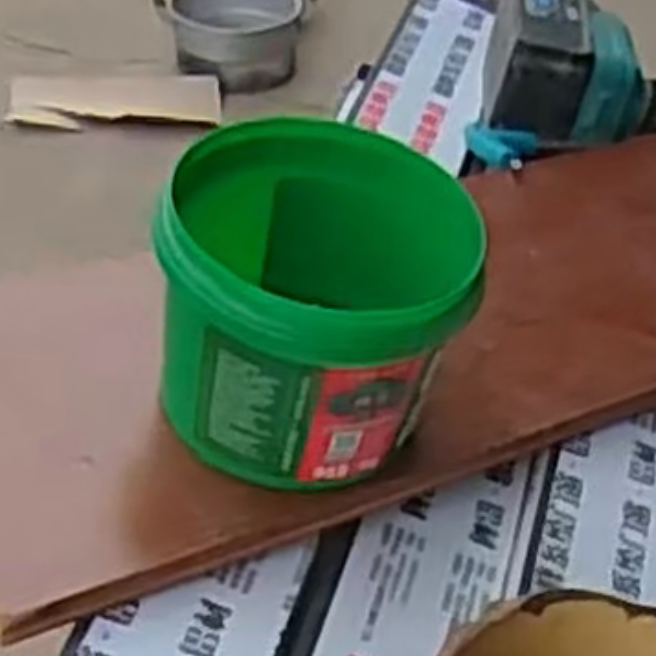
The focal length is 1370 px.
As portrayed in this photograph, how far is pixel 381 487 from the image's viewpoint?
0.599 metres

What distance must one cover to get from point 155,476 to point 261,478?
0.174ft

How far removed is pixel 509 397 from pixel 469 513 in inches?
2.26

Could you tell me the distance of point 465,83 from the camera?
0.924 meters

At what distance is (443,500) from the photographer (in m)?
0.642

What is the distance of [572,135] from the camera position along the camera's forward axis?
0.867 metres

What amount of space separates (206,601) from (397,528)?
0.353ft

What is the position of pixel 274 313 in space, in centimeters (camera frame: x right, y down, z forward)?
(-2.0, -0.5, 52.5)

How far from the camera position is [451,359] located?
2.122 ft

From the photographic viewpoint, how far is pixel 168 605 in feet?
1.787

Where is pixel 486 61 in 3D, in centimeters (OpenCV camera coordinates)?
(10.6, -17.7, 93.4)

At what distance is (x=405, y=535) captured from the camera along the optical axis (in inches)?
24.34

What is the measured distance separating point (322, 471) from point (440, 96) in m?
0.407

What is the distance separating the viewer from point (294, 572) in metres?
0.579

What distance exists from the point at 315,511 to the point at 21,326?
0.165 m

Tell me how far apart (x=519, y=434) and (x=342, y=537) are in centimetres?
9.6

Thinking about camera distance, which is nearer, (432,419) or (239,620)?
(239,620)

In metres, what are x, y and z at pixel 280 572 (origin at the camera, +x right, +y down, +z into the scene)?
(-0.020, 0.104, 0.576)

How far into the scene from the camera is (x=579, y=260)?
72.2 cm
